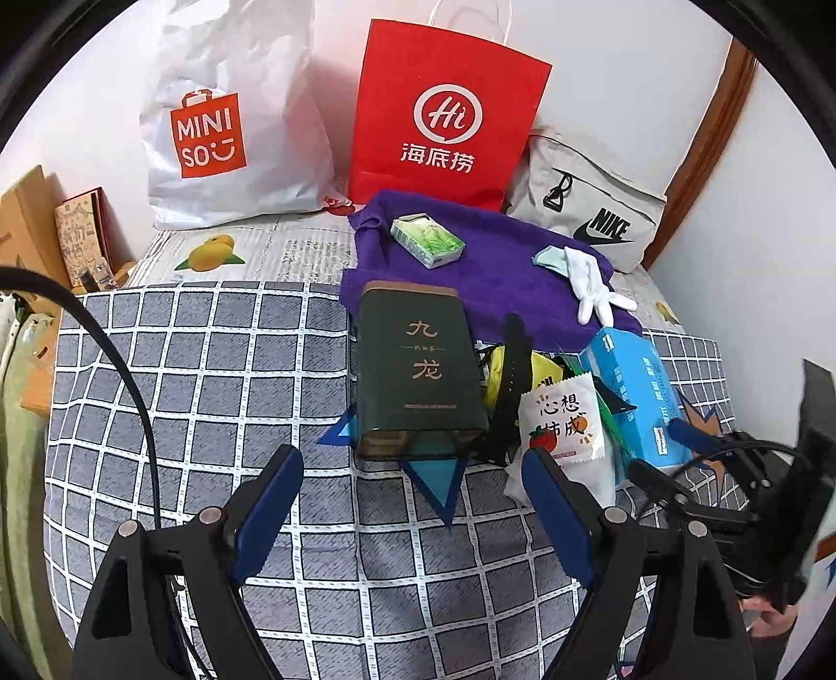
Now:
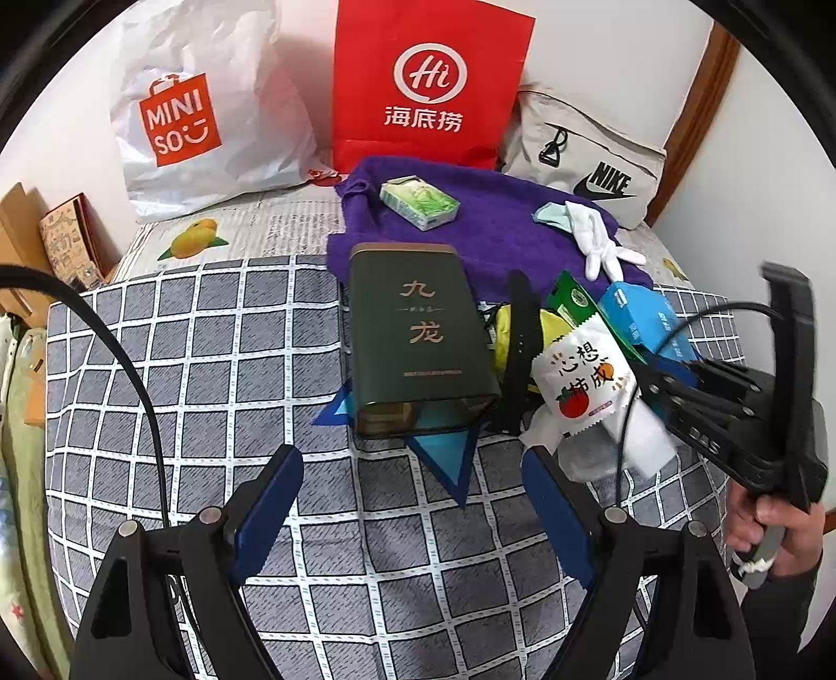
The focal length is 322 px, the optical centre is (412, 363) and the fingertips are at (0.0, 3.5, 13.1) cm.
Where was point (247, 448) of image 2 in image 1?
[255, 460]
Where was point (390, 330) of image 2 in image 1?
[395, 365]
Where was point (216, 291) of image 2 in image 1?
[232, 309]
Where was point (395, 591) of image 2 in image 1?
[384, 598]
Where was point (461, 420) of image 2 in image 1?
[452, 449]
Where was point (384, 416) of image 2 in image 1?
[382, 441]
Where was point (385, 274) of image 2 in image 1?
[393, 313]
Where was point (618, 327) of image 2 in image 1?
[604, 371]
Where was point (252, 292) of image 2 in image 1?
[266, 314]
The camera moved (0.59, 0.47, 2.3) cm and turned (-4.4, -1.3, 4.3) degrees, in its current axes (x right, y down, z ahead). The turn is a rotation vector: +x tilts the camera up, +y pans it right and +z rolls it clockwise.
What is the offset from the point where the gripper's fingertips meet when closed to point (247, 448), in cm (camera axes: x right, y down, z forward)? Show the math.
Match in image 1: (255, 460)
Lens distortion: significant, but it mostly cancels in the depth
Without the rotation = (255, 460) rotated by (4.4, 1.3, -4.3) degrees = (274, 444)
Disparity in x = 274 - 247 = 27 px
Pixels from centre = 274 - 412 = -138 px
Depth = (focal length · move right - pixels from centre · move ahead) / disparity = (322 · 0.59 - (-138) · 2.3) / 27 = (189.98 - (-317.4)) / 27 = 507.38 / 27 = 18.8 cm
Right of the camera ≈ -10.9 cm
Down from the camera ≈ 5.6 cm
From the fingertips = (right, down, depth) - fingertips = (-10.9, 5.6, 18.8) - (0.0, 3.5, 13.1) = (-10.9, 2.1, 5.7) cm
If I closed now, would that point be between the fingertips? no
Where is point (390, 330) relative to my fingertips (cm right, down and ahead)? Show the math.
Match in image 1: (395, 365)
Lens distortion: small
Without the rotation = (395, 365) rotated by (4.4, 1.3, -4.3) degrees = (402, 341)
Disparity in x = 402 - 390 = 12 px
Pixels from centre = 402 - 412 = -10 px
Depth = (focal length · move right - pixels from centre · move ahead) / disparity = (322 · 0.59 - (-10) · 2.3) / 12 = (189.98 - (-23)) / 12 = 212.98 / 12 = 17.7 cm
Right of the camera = (x - centre x) · depth / focal length = (390 - 412) · 17.7 / 322 = -1.2 cm
Down from the camera = (y - centre y) · depth / focal length = (330 - 363) · 17.7 / 322 = -1.8 cm
From the fingertips = (right, down, depth) - fingertips = (-1.2, -1.8, 17.7) - (0.0, 3.5, 13.1) = (-1.2, -5.3, 4.6) cm
If I closed now, would that point be between the fingertips? no
